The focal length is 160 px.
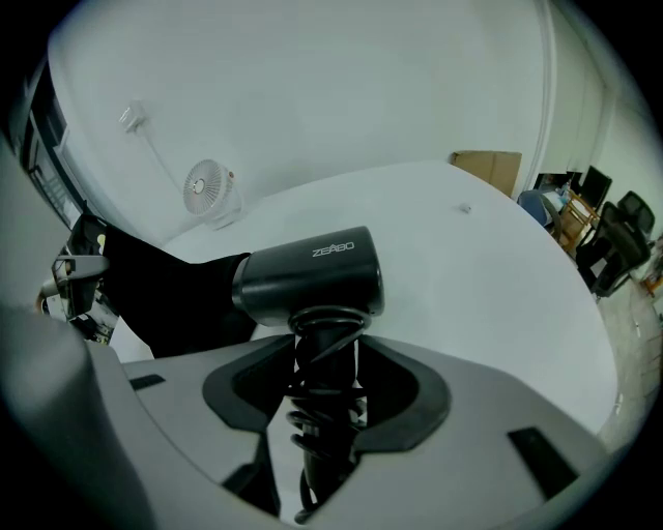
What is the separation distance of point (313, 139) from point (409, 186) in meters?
0.34

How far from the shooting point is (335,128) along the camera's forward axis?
0.40 m

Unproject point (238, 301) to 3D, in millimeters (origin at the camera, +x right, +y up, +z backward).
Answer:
(-75, -33, -117)

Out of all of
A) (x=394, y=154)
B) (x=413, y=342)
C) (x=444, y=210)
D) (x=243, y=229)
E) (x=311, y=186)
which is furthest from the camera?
(x=394, y=154)

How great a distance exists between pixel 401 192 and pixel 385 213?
0.266 ft

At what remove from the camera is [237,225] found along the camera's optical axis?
0.36 m

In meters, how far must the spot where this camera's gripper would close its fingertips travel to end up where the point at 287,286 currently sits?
0.04

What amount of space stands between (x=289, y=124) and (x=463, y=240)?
1.713ft

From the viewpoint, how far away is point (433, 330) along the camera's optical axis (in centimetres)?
11.5

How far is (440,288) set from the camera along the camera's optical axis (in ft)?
0.45

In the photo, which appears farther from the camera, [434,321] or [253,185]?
[253,185]

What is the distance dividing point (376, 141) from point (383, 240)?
45.9cm

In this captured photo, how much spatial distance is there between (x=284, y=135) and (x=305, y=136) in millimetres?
64

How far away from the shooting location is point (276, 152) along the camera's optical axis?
1.395ft

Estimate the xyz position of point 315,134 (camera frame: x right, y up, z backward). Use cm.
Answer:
(-4.4, 39.4, -40.5)

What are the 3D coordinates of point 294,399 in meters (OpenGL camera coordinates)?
(-0.024, -0.095, -0.086)

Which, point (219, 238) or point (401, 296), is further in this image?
point (219, 238)

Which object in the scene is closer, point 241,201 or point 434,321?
point 434,321

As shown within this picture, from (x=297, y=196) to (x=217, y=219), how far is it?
236 millimetres

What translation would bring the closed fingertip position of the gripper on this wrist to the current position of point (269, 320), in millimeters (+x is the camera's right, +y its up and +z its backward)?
(-42, 5, -12)

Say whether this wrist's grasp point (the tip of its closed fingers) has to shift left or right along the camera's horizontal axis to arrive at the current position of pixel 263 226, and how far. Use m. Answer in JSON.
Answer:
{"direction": "left", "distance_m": 0.134}

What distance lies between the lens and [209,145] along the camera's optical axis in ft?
1.17

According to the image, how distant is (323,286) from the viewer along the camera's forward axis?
4.21 inches

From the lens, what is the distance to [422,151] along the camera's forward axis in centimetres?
47.4

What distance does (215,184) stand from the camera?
30.1 cm

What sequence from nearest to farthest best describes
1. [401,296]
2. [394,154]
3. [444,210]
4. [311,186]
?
[401,296]
[444,210]
[311,186]
[394,154]

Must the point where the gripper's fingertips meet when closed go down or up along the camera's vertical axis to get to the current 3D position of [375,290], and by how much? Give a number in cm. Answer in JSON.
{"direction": "up", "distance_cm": 3.3}
